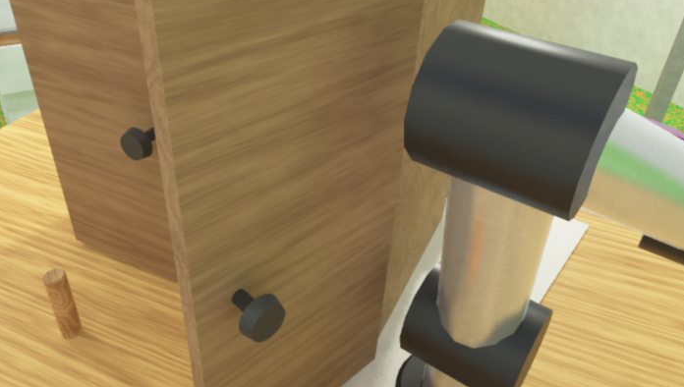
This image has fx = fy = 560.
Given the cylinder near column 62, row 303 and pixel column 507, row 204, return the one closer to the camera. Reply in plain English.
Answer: Pixel column 507, row 204 sits closer.
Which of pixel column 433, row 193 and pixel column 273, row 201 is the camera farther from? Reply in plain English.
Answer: Pixel column 433, row 193, it's more distant.
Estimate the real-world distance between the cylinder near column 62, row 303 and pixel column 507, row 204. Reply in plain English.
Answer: About 39.9cm apart.
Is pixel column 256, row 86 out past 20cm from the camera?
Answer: yes
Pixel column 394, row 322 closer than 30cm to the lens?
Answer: no
